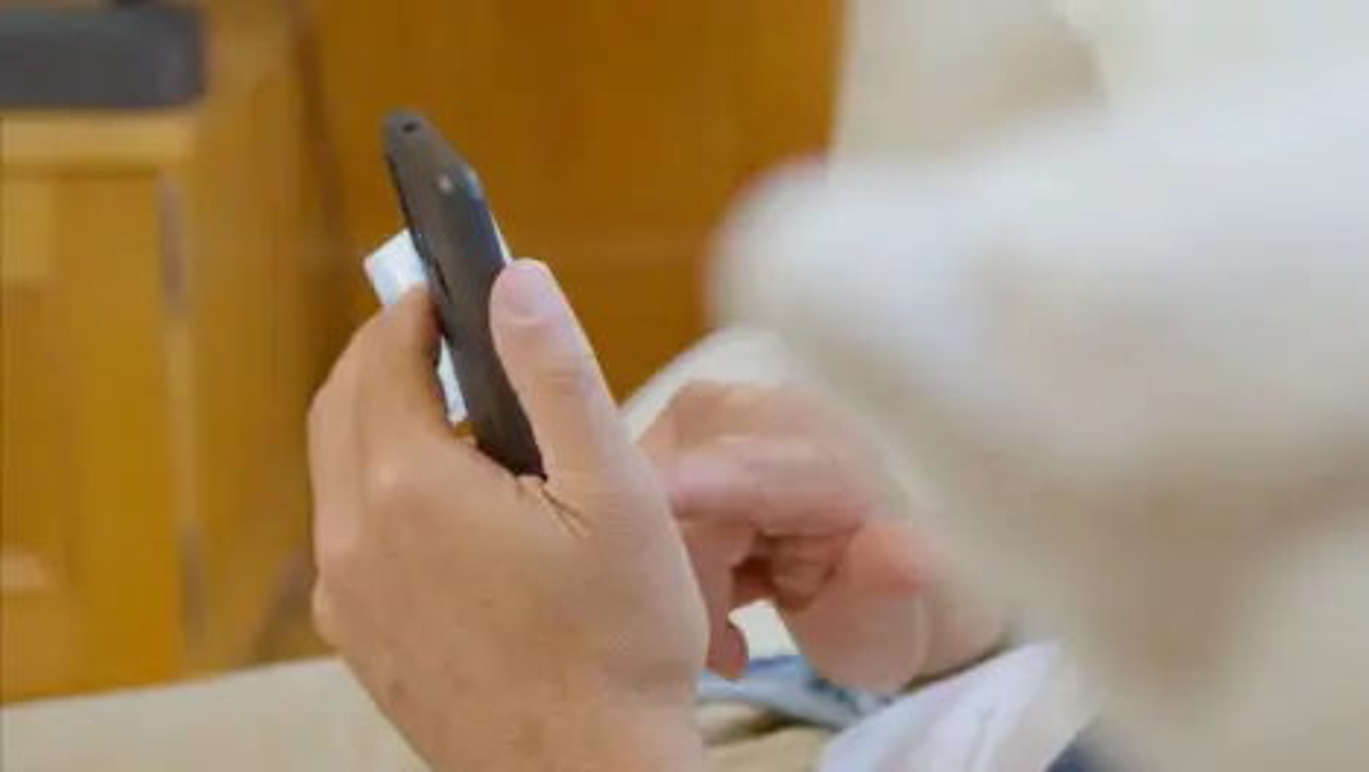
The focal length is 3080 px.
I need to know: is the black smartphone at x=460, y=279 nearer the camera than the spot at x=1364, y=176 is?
Nope.
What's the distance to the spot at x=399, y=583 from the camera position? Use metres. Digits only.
0.86
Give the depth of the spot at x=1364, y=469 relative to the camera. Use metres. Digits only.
0.49
